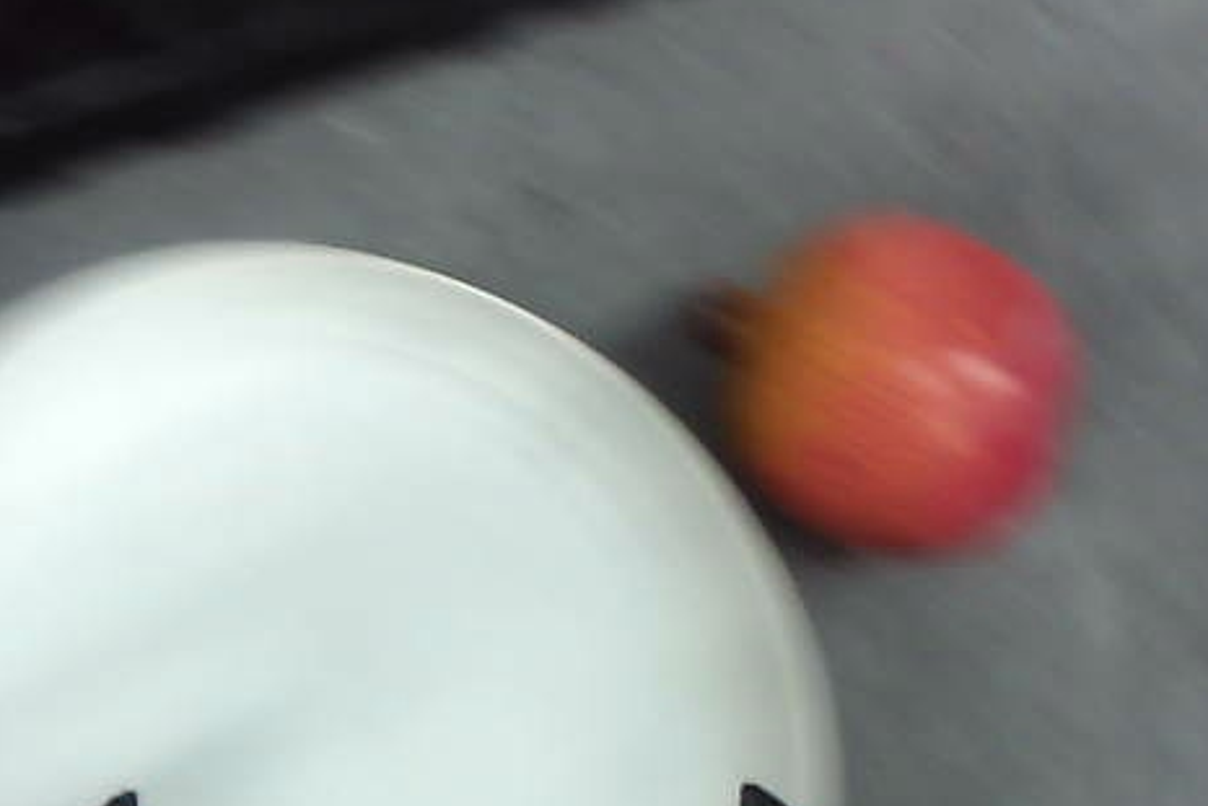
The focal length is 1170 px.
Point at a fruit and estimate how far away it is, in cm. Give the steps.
Position in the image: (903, 379)
Opposite edges: (729, 382), (1074, 382)
Apparent span = 1074 - 729 = 345 px
Actual span ≈ 7.8 cm
Distance = focal length · actual span / apparent span = 1170 · 7.8 / 345 = 26.5 cm
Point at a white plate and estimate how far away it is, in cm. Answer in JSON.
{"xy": [286, 540], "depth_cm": 27.6}
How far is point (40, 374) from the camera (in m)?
0.26
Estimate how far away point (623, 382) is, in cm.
30.9
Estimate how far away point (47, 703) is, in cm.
24.7
